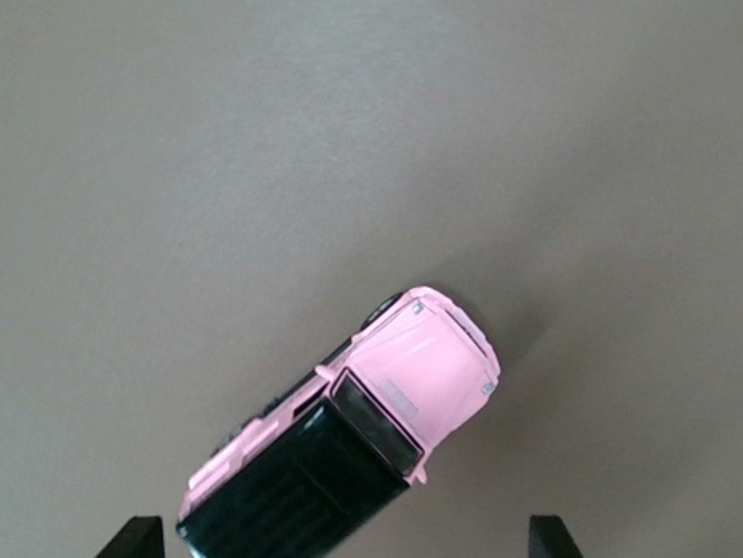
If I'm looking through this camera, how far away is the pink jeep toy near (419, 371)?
223 mm
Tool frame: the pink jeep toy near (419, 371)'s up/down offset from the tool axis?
Up by 29 mm
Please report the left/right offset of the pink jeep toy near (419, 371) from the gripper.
Right by 22 mm
